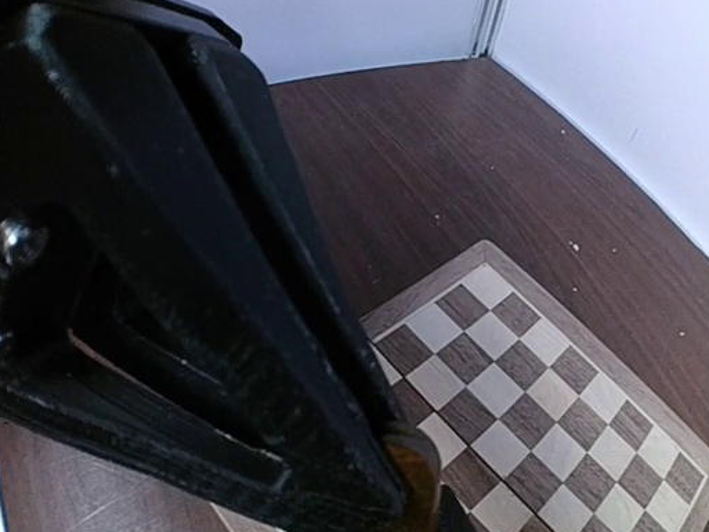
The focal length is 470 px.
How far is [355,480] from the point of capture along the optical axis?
0.193ft

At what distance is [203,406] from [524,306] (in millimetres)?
314

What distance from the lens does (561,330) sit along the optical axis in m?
0.331

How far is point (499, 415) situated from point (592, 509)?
0.090 meters

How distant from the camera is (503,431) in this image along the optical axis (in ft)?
0.911

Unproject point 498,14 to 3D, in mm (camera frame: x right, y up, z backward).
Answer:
(230, 409, -661)

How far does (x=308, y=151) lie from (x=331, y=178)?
1.93 inches

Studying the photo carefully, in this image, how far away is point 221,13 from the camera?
48.8cm

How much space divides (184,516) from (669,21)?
67.7 cm

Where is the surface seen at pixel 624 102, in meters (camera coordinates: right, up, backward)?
(0.354, 0.215, -0.522)

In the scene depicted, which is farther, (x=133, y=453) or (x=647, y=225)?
(x=647, y=225)

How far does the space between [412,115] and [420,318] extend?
0.302 meters

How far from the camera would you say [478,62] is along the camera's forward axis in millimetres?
660

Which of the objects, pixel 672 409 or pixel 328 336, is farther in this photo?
pixel 672 409

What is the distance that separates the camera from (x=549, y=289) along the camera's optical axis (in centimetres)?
38.9

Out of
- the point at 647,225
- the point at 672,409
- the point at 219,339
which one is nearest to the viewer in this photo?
the point at 219,339

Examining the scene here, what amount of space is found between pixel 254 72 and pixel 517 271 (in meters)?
0.323

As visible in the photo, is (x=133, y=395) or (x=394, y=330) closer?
(x=133, y=395)

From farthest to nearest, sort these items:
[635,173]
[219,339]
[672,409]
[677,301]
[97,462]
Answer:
[635,173]
[677,301]
[672,409]
[97,462]
[219,339]

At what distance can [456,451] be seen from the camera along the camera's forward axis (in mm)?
268

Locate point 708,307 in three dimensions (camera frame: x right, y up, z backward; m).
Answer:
(0.370, -0.046, -0.393)

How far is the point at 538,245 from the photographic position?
16.60 inches

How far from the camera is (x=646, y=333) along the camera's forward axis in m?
0.366
